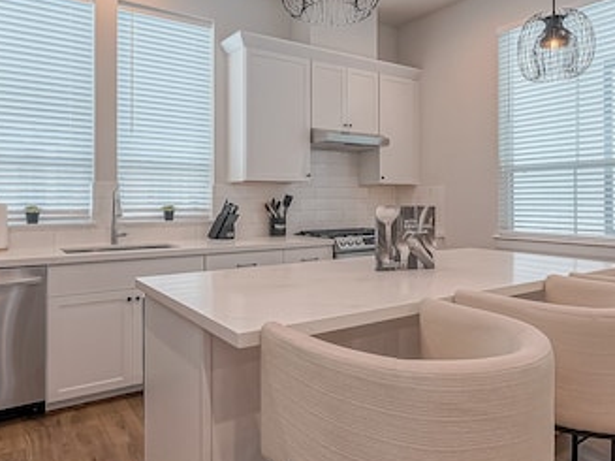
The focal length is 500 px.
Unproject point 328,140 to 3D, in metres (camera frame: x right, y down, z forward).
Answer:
(0.18, -0.77, 4.16)

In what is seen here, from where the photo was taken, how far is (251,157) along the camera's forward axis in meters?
3.89

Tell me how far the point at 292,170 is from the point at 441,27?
6.92 feet

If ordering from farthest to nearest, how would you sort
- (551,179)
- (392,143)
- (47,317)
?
1. (392,143)
2. (551,179)
3. (47,317)

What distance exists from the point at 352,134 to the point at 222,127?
44.0 inches

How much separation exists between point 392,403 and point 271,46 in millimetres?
3509

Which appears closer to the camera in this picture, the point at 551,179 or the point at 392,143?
the point at 551,179

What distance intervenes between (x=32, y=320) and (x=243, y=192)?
1.89 meters

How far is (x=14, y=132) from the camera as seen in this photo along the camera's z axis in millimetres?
3300

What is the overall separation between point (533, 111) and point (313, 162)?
6.33ft

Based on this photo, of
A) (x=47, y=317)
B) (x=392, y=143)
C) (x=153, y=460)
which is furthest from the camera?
(x=392, y=143)

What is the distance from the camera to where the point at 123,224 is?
12.1 ft

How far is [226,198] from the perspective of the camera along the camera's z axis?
13.7ft

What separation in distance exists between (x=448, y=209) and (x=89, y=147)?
3.14m

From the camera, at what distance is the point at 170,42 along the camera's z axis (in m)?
3.83

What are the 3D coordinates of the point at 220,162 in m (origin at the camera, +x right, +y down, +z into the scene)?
(-0.71, -0.57, 4.10)

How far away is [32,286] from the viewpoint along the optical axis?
283 centimetres

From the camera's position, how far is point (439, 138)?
4.75 m

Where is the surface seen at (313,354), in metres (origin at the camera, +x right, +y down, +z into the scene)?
(0.01, 0.25, 1.05)

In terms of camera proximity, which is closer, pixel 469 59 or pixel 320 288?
pixel 320 288

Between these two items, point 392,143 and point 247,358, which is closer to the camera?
point 247,358

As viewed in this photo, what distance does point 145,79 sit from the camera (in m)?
3.74

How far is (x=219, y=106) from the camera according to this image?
160 inches
